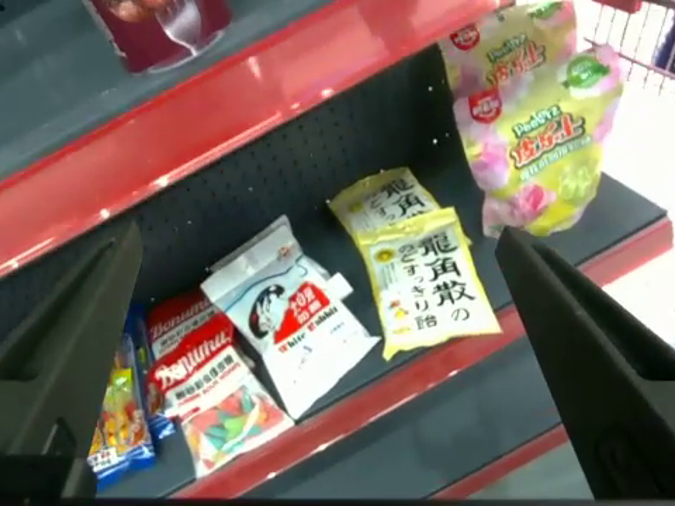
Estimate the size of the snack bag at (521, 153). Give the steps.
True size ≈ 15.3 cm
Opposite edges: (470, 166), (608, 132)
Size in the image = √((608 − 470)² + (166 − 132)²) = 142 px
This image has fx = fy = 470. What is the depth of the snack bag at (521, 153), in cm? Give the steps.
Depth = focal length × true size ÷ size in the image = 470 × 15.3 ÷ 142 = 50.6 cm
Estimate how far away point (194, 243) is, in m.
0.681
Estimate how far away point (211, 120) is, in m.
0.233
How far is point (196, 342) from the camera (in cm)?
59.1
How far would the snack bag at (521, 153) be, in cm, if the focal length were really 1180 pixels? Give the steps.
Depth = focal length × true size ÷ size in the image = 1180 × 15.3 ÷ 142 = 127.1 cm
